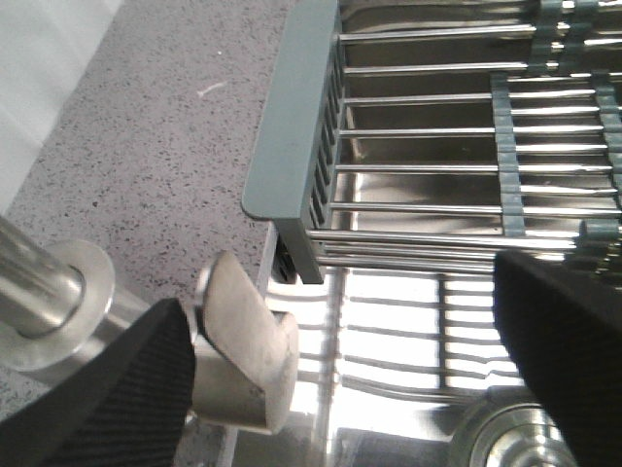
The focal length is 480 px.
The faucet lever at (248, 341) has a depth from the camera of 14.6 centimeters.
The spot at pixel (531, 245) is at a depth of 26.4 centimeters.
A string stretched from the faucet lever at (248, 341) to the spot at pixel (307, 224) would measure 11.5 centimeters.
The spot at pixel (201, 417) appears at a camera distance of 16.1 centimeters.
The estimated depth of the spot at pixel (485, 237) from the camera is 26.7 centimeters.
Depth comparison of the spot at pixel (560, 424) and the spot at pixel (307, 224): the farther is the spot at pixel (307, 224).
